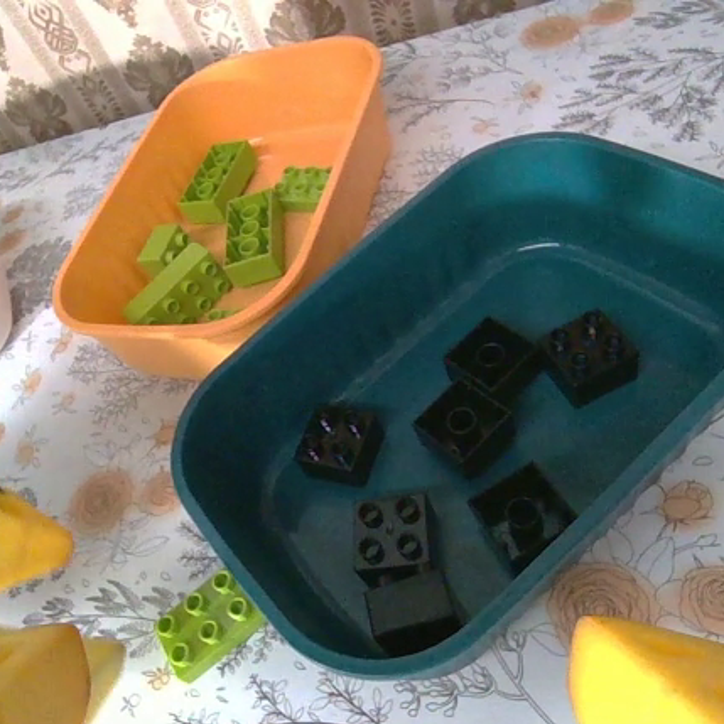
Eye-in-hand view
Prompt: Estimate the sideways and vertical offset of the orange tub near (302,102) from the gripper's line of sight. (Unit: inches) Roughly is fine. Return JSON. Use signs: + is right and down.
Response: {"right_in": 0, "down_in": -3}

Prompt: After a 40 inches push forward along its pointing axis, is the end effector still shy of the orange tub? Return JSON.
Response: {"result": false}

